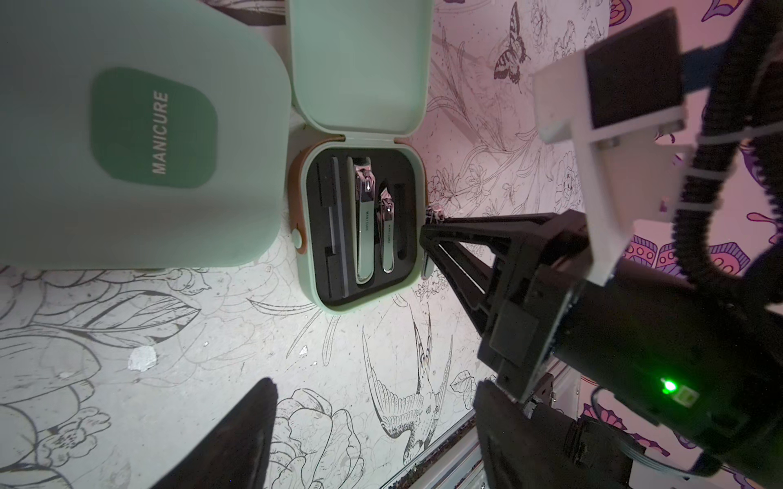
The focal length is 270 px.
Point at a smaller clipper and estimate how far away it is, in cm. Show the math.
Location: (387, 204)
Opposite edges: (385, 187), (385, 272)
Size in pixels = 272 - 187 = 85 px
Physical size ≈ 6.1 cm
Distance from the camera = focal length * physical size / size in pixels = 270 * 6.1 / 85 = 19.4 cm
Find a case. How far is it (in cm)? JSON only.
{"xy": [360, 43], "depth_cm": 17.9}
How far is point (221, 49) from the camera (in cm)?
12.1
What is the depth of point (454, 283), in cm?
18.6
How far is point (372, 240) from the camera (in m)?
0.201
